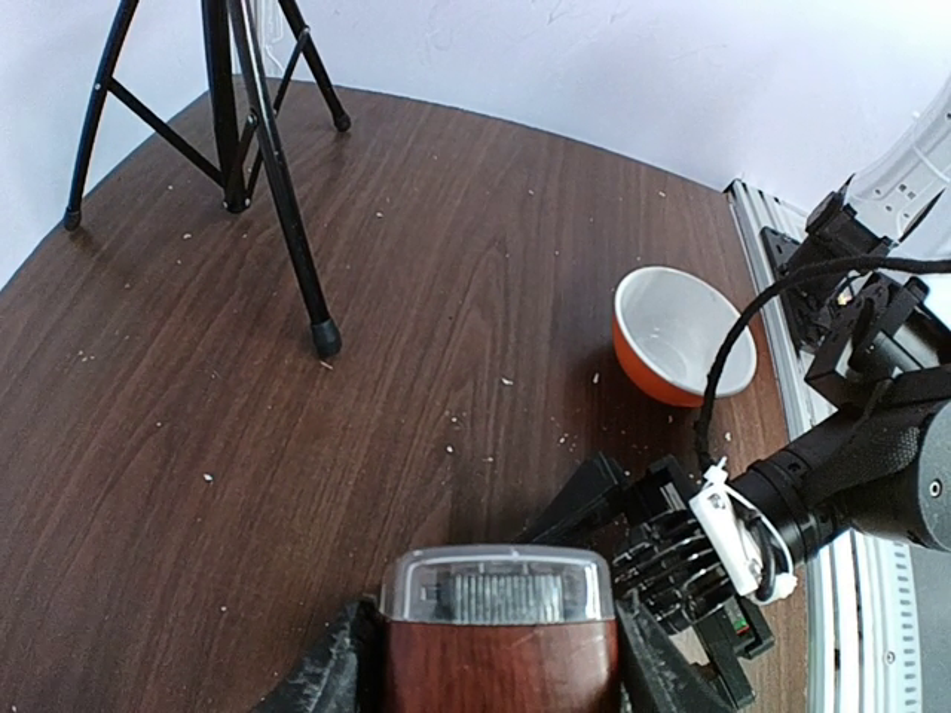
Give the horizontal offset in the image from the fingertips to the small round bowl seen at (672, 318). Use centimeters.
14 cm right
Going 71 cm along the direction the fingers point: short of the small round bowl seen at (672, 318) still? Yes or no?
no
